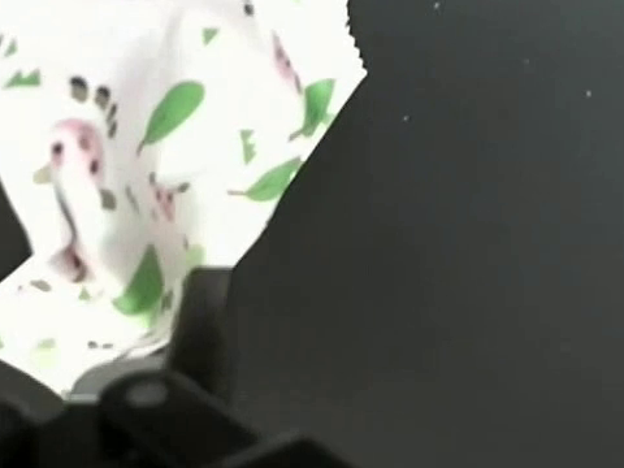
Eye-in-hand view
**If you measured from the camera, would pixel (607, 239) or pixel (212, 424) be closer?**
Pixel (212, 424).

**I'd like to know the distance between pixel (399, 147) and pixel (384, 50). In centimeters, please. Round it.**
Approx. 3 cm.

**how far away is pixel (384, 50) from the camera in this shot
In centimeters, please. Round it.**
Approx. 26 cm.

